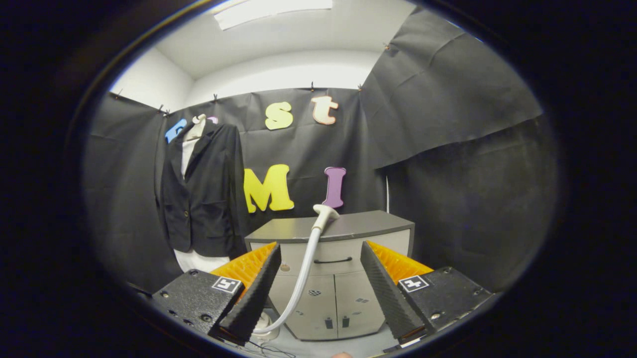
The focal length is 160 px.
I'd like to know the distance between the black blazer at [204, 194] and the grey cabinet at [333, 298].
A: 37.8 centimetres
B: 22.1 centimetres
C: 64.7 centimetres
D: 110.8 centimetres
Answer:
C
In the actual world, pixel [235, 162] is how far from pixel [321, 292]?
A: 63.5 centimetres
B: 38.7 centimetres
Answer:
A
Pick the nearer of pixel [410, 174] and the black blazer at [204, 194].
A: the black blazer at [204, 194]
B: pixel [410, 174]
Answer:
A
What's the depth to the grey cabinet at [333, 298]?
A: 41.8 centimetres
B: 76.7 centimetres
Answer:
A
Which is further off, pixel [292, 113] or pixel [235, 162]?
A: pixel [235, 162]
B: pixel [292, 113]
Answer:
B
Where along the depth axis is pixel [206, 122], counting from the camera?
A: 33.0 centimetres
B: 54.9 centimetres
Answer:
B
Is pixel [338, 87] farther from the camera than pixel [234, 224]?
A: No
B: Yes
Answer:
B
